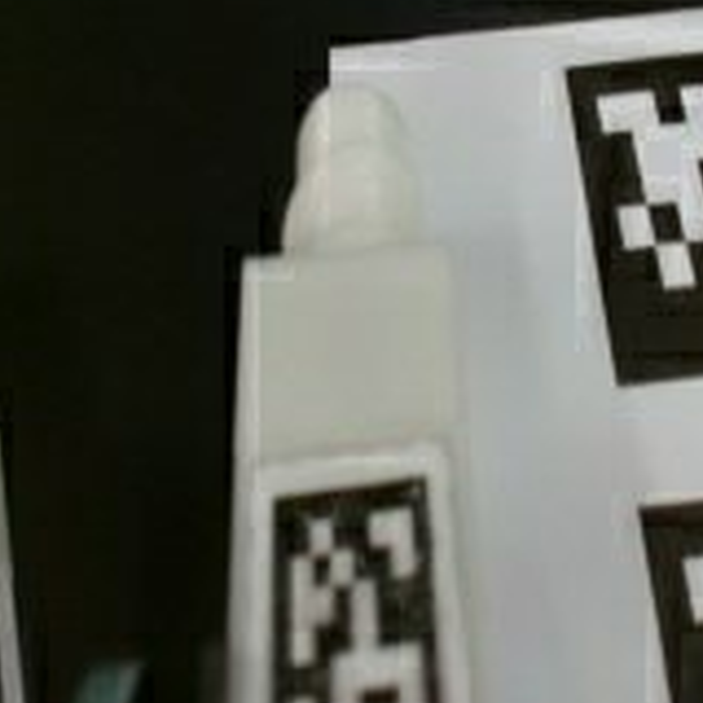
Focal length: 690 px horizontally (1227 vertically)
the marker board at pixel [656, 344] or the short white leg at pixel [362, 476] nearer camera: short white leg
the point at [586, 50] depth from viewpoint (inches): 6.0
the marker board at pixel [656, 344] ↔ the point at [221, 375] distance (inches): 3.2
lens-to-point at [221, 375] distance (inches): 5.2
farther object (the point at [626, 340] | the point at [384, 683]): point at [626, 340]
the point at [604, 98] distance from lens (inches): 5.8
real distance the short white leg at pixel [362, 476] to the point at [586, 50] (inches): 3.8
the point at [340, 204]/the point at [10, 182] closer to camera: point at [340, 204]
